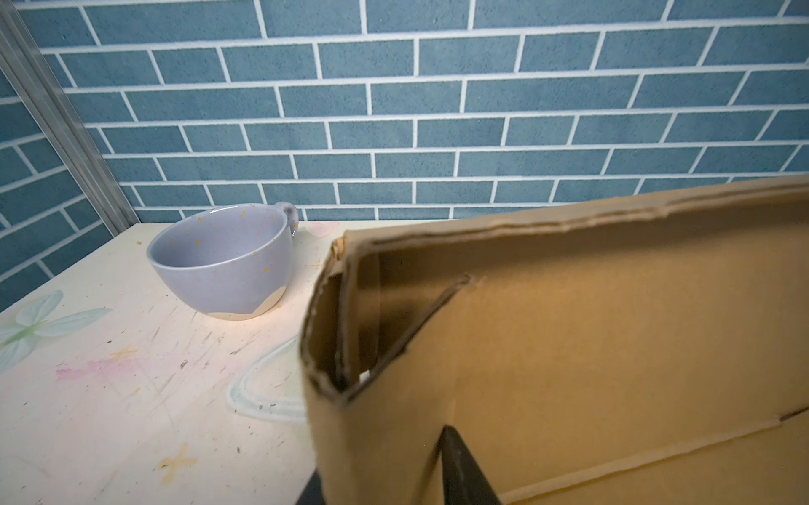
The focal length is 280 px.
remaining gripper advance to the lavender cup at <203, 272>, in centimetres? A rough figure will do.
14 cm
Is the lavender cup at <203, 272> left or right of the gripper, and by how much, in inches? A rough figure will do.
left by 6 in
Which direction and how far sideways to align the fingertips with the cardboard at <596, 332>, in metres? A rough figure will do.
right by 0.07 m
